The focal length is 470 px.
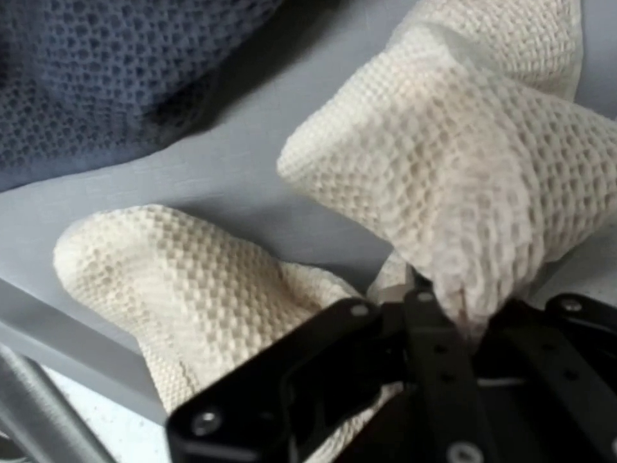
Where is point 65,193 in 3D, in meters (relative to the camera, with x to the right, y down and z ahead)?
(-0.110, -0.017, 0.223)

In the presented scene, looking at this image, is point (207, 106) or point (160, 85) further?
point (207, 106)

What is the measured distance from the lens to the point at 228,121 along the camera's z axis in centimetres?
20.4

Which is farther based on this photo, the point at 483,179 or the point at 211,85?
the point at 211,85

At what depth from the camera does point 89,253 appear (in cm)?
19.6

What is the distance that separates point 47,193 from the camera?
0.736 feet

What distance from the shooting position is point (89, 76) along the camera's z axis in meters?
0.17

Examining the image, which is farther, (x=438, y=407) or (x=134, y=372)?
(x=134, y=372)

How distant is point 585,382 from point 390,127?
8.1 cm

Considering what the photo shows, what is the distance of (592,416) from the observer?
0.07 metres

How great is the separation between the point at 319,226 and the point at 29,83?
13.1 cm

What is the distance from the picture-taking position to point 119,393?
9.62 inches

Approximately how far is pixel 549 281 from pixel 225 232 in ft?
0.50

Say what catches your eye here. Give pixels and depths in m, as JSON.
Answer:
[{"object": "cream cloth", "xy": [465, 154], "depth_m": 0.125}, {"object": "grey tray", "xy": [241, 174], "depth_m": 0.212}]

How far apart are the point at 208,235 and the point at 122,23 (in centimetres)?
8.0

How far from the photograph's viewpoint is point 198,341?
17.5cm

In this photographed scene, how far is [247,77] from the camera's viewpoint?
19.7 centimetres

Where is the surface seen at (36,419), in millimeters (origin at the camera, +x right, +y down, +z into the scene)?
(-153, 106, 281)
